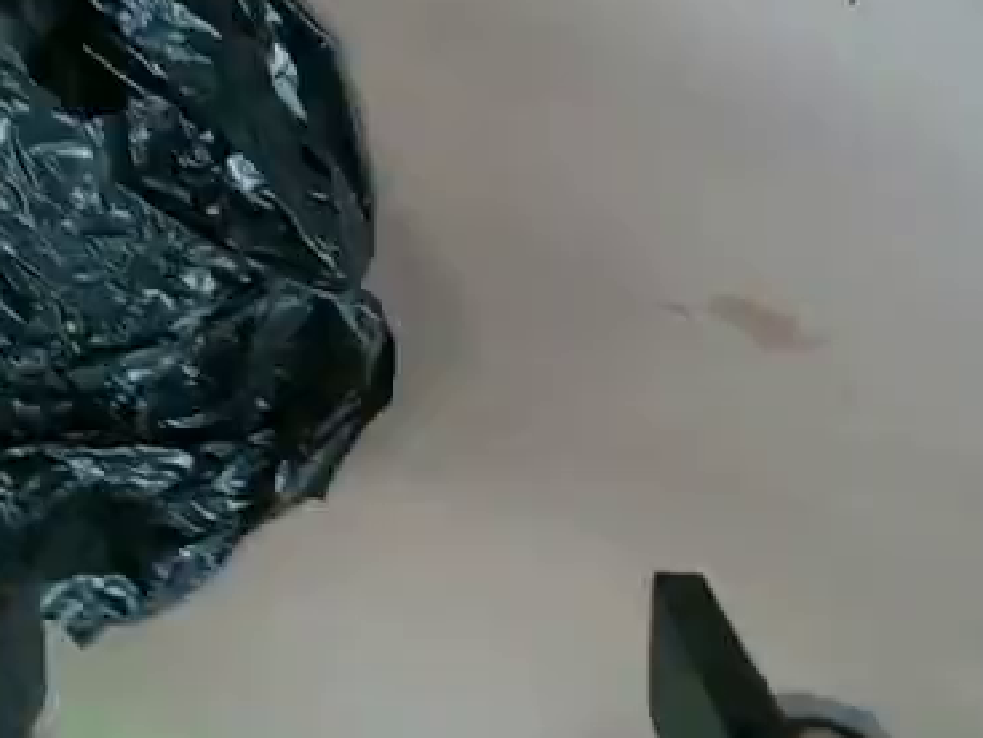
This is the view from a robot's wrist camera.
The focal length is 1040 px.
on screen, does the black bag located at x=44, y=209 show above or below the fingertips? Above
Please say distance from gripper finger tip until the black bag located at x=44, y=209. Approximately 43 cm
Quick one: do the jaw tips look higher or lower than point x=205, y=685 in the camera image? Higher
